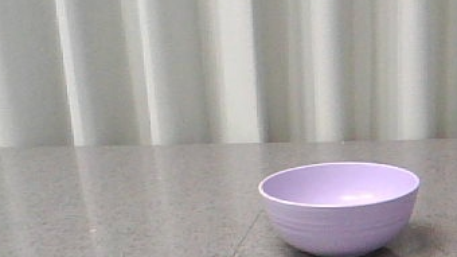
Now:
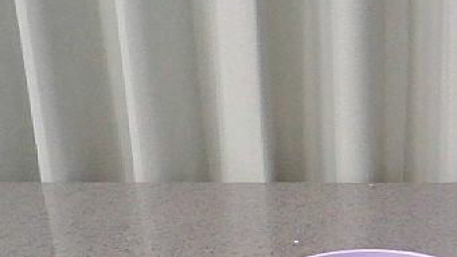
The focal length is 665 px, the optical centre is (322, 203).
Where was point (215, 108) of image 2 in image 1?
[218, 84]
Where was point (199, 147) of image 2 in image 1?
[204, 117]
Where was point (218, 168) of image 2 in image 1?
[220, 133]
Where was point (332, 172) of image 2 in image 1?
[313, 134]
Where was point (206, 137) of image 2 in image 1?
[210, 109]
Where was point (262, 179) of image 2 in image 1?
[257, 140]
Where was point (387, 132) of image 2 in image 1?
[356, 102]
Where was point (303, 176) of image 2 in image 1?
[289, 138]
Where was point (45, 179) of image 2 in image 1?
[77, 143]
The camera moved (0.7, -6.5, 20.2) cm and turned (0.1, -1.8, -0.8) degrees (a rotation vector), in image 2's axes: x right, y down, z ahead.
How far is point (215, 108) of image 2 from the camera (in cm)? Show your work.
In image 1: (218, 84)
Lens distortion: small
Corrected for the turn = (218, 84) rotated by (-0.1, 1.8, 0.8) degrees = (241, 84)
Disparity in x = 241 - 215 = 26 px
Pixels from centre = 241 - 322 = -81 px
Depth = (focal length · move right - pixels from centre · move ahead) / disparity = (665 · 0.7 - (-81) · 20.2) / 26 = (465.5 - (-1636.2)) / 26 = 2101.7 / 26 = 80.8 cm
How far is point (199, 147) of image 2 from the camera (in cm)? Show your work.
In image 1: (204, 117)
Lens distortion: small
Corrected for the turn = (204, 117) rotated by (-0.1, 1.8, 0.8) degrees = (227, 117)
Disparity in y = 117 - 147 = -30 px
Pixels from centre = 117 - 203 = -86 px
Depth = (focal length · move down - pixels from centre · move ahead) / disparity = (665 · (-6.5) - (-86) · 20.2) / (-30) = (-4322.5 - (-1737.2)) / (-30) = -2585.3 / (-30) = 86.2 cm
